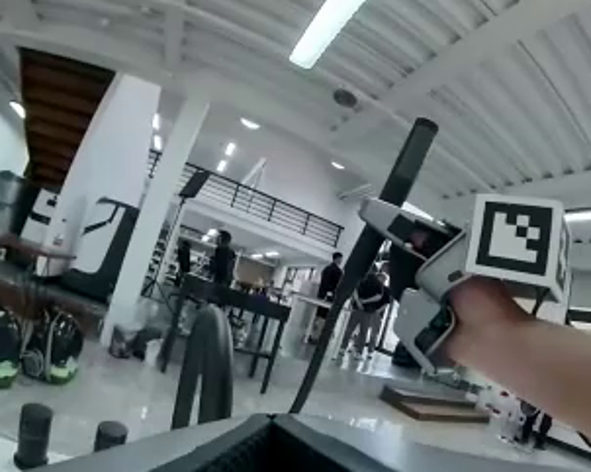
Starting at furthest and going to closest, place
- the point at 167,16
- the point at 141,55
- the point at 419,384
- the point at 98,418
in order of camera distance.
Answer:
the point at 419,384, the point at 141,55, the point at 167,16, the point at 98,418

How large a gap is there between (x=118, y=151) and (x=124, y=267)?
1.869m

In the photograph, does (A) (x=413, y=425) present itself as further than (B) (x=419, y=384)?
No

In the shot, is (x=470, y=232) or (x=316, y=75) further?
(x=316, y=75)

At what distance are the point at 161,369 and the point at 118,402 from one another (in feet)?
2.609

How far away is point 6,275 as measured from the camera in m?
2.150

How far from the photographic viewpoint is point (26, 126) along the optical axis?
3.242m

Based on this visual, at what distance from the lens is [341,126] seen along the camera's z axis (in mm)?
3419

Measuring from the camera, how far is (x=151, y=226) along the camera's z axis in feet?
8.796

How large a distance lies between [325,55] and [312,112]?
0.915 meters

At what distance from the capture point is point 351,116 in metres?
3.234

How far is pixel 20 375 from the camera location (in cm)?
120.4

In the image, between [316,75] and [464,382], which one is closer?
[316,75]

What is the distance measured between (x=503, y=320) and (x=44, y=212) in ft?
13.992

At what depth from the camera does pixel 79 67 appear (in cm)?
287.1

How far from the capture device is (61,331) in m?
1.408

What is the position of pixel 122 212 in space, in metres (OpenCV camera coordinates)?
(-1.870, -0.290, 2.918)

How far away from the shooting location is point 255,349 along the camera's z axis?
2874mm

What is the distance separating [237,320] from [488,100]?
3.119 m

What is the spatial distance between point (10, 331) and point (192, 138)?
2.420 meters

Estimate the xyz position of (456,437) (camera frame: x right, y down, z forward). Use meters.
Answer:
(1.891, 2.227, 2.716)

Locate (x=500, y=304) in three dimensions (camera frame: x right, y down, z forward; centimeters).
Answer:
(17.2, 5.3, 22.0)

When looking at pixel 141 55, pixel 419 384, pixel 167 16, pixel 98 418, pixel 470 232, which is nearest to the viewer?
pixel 470 232
